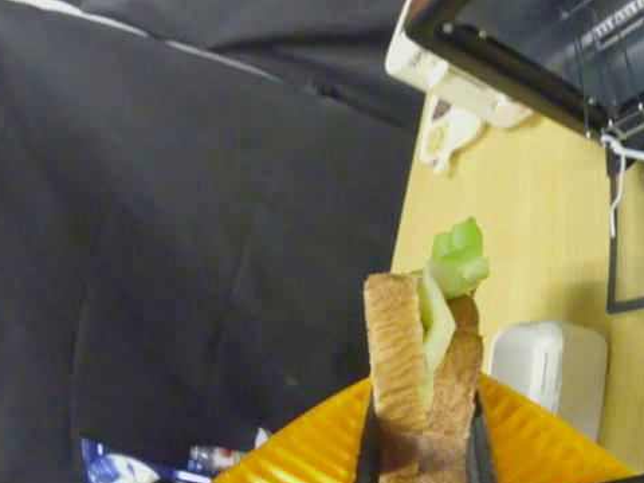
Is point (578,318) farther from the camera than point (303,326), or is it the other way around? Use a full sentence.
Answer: Of the two, point (578,318) and point (303,326), the farther is point (303,326).
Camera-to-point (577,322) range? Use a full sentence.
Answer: Along the camera's viewing axis, point (577,322) is 264 mm out.
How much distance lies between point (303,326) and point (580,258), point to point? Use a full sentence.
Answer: The 3D distance between point (303,326) and point (580,258) comes to 610 mm.
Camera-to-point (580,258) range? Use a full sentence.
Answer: Relative to the camera, point (580,258) sits at a depth of 280 mm.
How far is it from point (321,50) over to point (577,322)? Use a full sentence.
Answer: distance from point (321,50) to point (577,322) is roughly 751 mm
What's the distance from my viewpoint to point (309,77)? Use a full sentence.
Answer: Point (309,77) has a depth from the camera of 867 mm.
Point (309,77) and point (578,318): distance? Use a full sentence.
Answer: The Euclidean distance from point (309,77) to point (578,318) measures 793 mm.
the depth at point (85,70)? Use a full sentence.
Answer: Point (85,70) has a depth from the camera of 809 mm.
